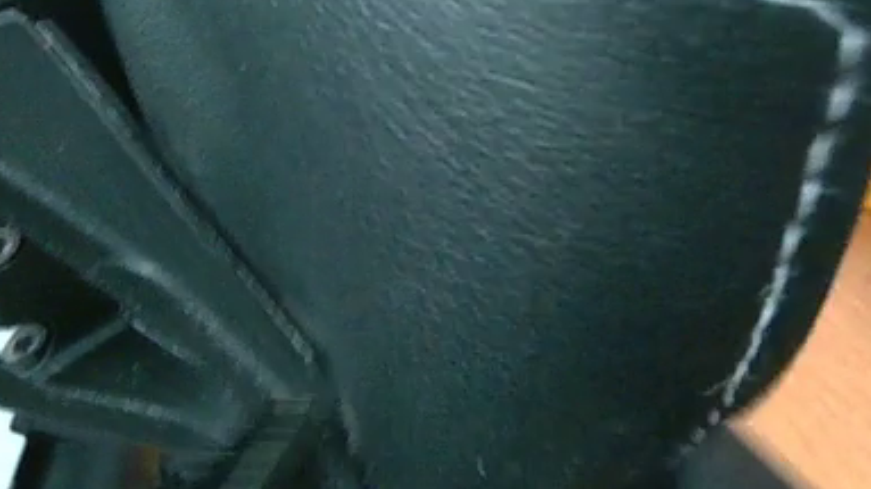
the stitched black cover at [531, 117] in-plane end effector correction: 0.003 metres right, 0.047 metres up
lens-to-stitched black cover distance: 0.059 metres
